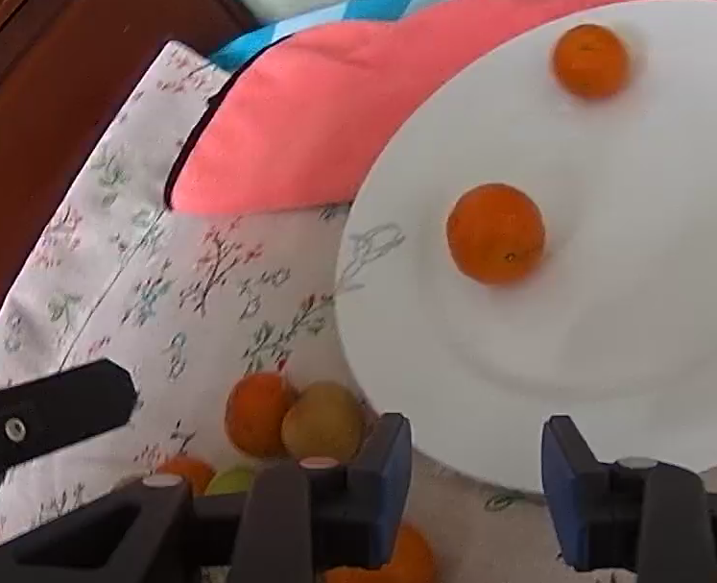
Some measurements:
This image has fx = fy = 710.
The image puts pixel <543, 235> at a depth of 23.4 centimeters.
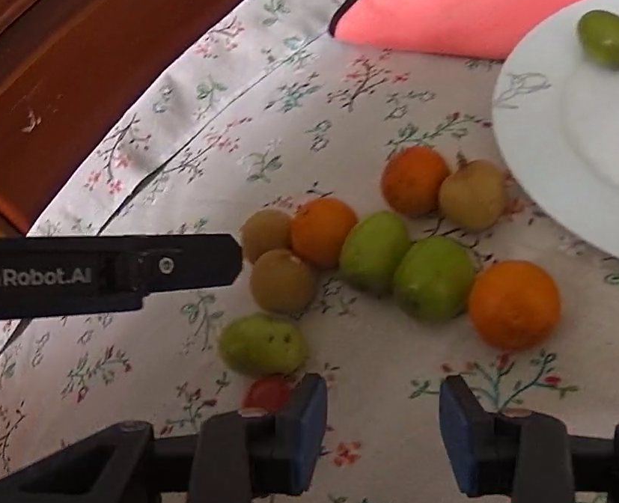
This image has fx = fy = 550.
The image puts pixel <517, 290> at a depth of 17.6 centimeters.
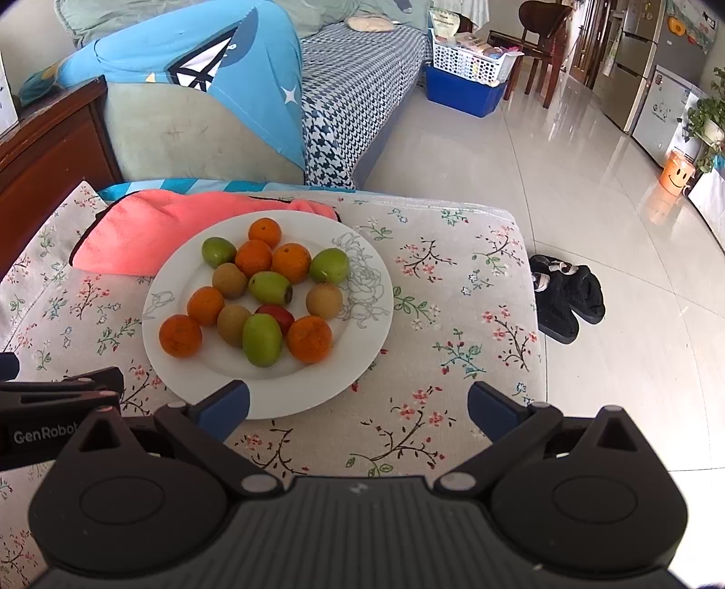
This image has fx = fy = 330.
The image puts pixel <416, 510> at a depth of 4.9 centimeters.
